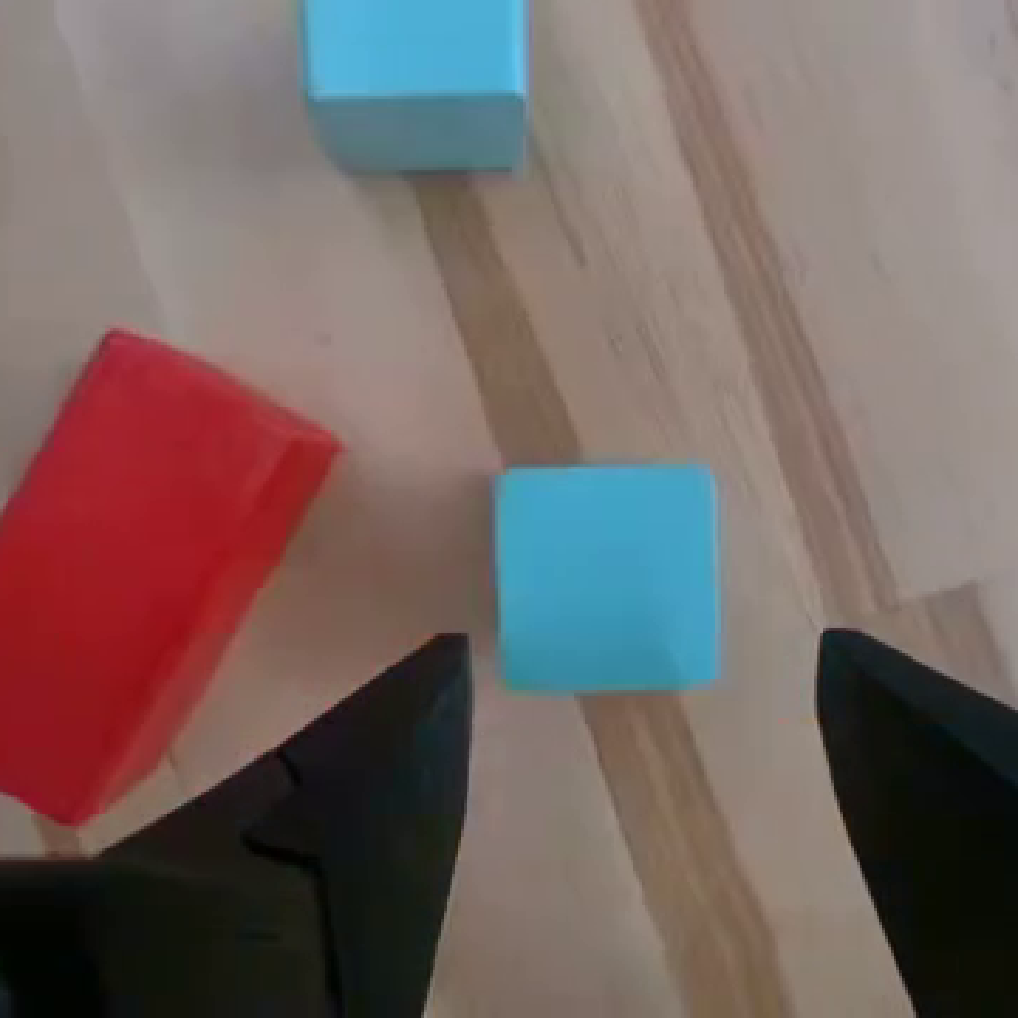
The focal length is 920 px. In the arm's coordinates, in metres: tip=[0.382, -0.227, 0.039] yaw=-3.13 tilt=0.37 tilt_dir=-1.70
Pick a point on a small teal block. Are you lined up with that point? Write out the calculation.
Small teal block: pixel (603, 527)
Where the gripper would land: (643, 650)
Gap right in the image ~ -0.006 m
Gap up in the image ~ 0.017 m
Image right, in the arm's axes = (cos(yaw), sin(yaw)) = (cos(-3.13), sin(-3.13)) = (-1.000, -0.012)
Image up, in the arm's axes = (-sin(yaw), cos(yaw)) = (0.012, -1.000)
Move = gap right * image right + gap up * image up = -0.006 * (-1.000, -0.012) + 0.017 * (0.012, -1.000) = (0.006, -0.017) m
New position = tip + move = (0.382, -0.227) + (0.006, -0.017) = (0.388, -0.244) m
Distance to move = sqrt(0.006**2 + (-0.017)**2) = 0.018 m
Lined up (within 0.02 m)? 0.018 < 0.02, so yes
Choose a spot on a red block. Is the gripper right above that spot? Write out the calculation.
Red block: pixel (151, 513)
Where the gripper would land: (643, 650)
Gap right in the image ~ -0.065 m
Gap up in the image ~ 0.019 m
Image right, in the arm's axes = (cos(yaw), sin(yaw)) = (cos(-3.13), sin(-3.13)) = (-1.000, -0.012)
Image up, in the arm's axes = (-sin(yaw), cos(yaw)) = (0.012, -1.000)
Move = gap right * image right + gap up * image up = -0.065 * (-1.000, -0.012) + 0.019 * (0.012, -1.000) = (0.065, -0.018) m
New position = tip + move = (0.382, -0.227) + (0.065, -0.018) = (0.447, -0.245) m
Distance to move = sqrt(0.065**2 + (-0.018)**2) = 0.067 m
Lined up (within 0.02 m)? 0.067 >= 0.02, so no
